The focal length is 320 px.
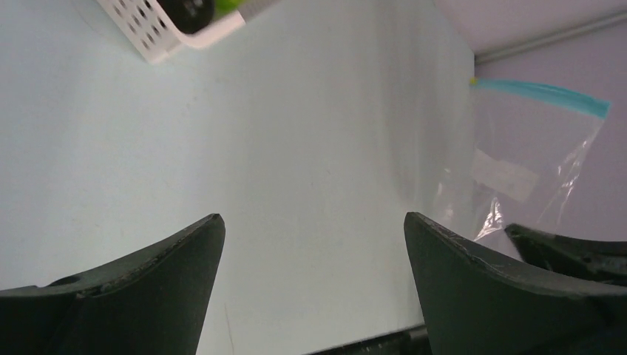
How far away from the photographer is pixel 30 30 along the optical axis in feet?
0.77

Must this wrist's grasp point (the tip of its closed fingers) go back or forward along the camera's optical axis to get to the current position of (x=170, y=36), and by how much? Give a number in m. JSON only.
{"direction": "forward", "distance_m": 0.083}

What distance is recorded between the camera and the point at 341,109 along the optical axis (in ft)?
1.57

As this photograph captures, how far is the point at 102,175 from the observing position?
0.857 ft

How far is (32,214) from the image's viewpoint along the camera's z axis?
230mm

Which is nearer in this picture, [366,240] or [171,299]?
[171,299]

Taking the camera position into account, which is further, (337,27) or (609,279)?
(337,27)

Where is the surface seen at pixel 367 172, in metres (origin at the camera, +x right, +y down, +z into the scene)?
(0.084, -0.008, 0.517)

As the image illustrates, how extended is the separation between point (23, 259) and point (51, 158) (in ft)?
0.25

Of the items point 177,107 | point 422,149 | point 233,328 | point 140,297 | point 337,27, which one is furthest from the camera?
point 422,149

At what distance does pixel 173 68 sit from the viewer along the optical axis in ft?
1.00

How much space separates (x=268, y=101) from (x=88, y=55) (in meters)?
0.18

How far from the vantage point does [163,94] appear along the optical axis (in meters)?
0.30

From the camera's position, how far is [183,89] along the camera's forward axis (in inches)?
12.27

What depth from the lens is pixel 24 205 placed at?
0.747 feet

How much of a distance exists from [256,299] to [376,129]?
0.33m

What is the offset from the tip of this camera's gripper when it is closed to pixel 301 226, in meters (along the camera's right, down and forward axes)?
(-0.017, 0.044, 0.264)

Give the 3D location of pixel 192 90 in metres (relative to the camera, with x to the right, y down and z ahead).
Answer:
(-0.124, -0.088, 0.318)

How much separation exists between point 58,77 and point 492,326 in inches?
12.41

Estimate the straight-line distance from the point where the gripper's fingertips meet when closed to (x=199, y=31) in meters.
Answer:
0.19

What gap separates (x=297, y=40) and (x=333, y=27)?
0.273ft

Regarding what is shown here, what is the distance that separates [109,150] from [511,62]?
100.2cm

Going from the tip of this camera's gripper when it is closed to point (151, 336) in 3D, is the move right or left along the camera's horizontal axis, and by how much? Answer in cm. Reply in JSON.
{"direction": "left", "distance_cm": 4.2}

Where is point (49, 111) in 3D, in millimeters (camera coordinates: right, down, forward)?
(-202, -51, 239)

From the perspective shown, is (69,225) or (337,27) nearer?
(69,225)

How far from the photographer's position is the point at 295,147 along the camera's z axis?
0.41m

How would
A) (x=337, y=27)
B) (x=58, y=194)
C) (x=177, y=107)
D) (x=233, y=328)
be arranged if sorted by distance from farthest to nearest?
(x=337, y=27) → (x=233, y=328) → (x=177, y=107) → (x=58, y=194)
